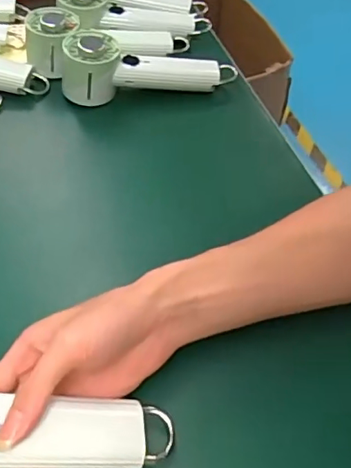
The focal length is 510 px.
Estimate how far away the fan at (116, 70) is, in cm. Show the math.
Opposite edges: (62, 68), (235, 69)
Physical span ≈ 19.3 cm
Span in the image = √((235 − 62)² + (69 − 68)²) = 173 px
Distance = focal length × physical span ÷ span in the image = 510 × 19.3 ÷ 173 = 56.9 cm
